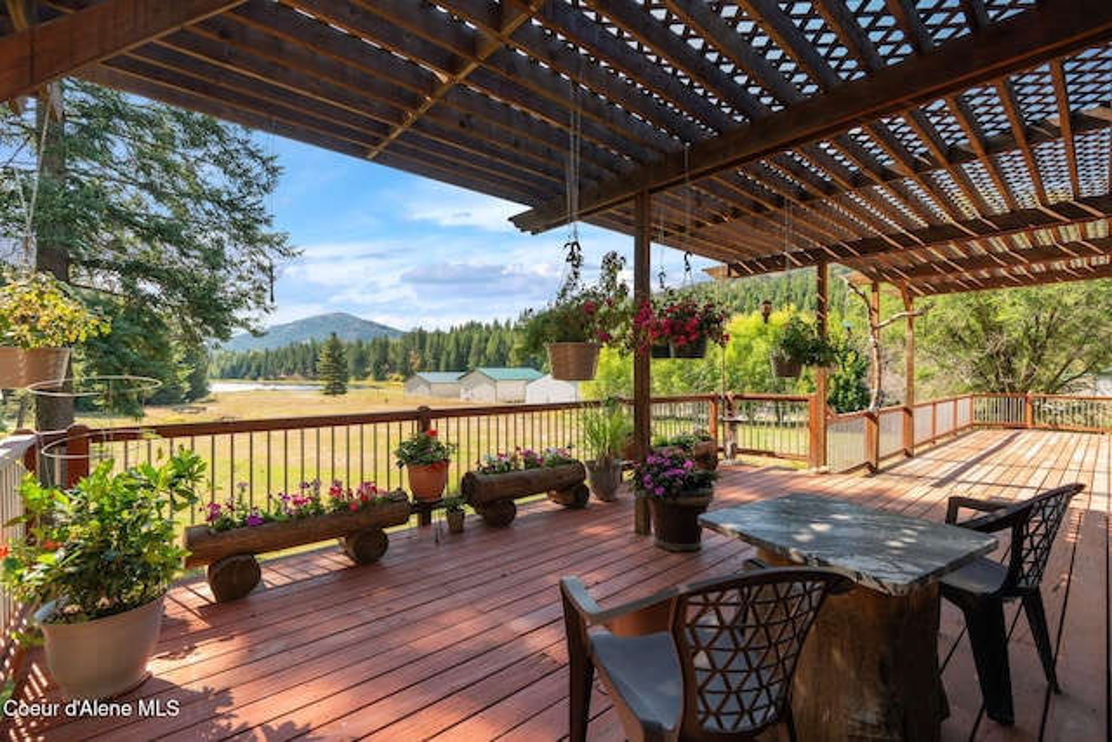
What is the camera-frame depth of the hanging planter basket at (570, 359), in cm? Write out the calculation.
Opposite edges: (545, 350), (600, 350)
Physical span across the line of sight ≈ 34.4 cm
Apparent span = 600 - 545 = 55 px
Focal length ≈ 510 px
Depth = focal length * physical span / apparent span = 510 * 34.4 / 55 = 319.0 cm
